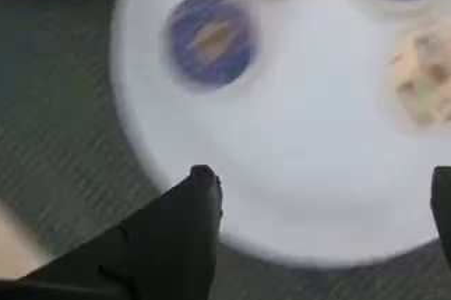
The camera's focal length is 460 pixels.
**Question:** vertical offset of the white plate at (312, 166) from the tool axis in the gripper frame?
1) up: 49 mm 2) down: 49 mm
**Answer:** 2) down: 49 mm

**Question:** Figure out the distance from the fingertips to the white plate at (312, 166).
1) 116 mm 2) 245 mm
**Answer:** 1) 116 mm

